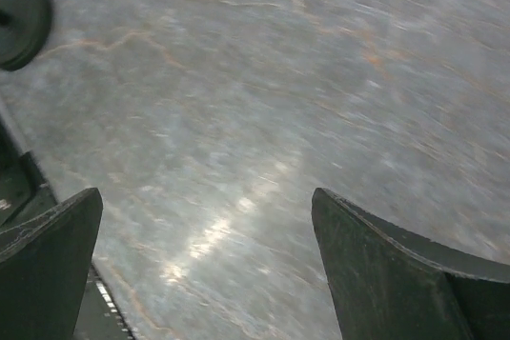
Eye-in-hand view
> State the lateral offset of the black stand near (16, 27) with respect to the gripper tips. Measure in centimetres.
left 22.7 centimetres
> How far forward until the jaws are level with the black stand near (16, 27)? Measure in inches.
12.4 inches
